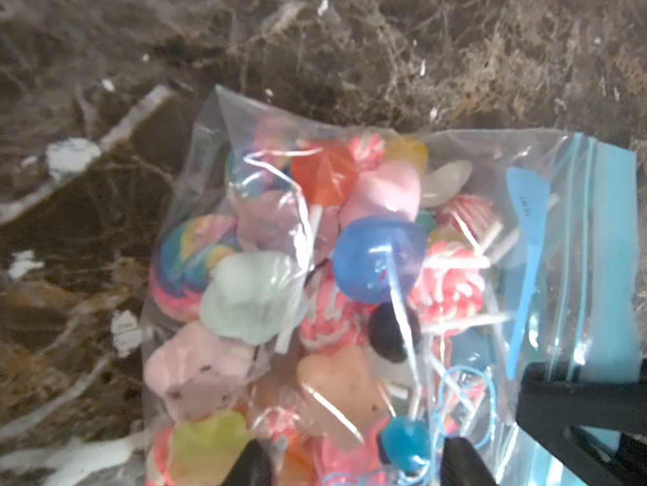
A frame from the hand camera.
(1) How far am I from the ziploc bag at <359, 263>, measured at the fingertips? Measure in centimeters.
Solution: 4.1 cm
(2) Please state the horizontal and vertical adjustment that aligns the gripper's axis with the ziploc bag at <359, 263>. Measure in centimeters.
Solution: 0.1 cm right, 3.7 cm up
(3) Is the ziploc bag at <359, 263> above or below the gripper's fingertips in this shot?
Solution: above
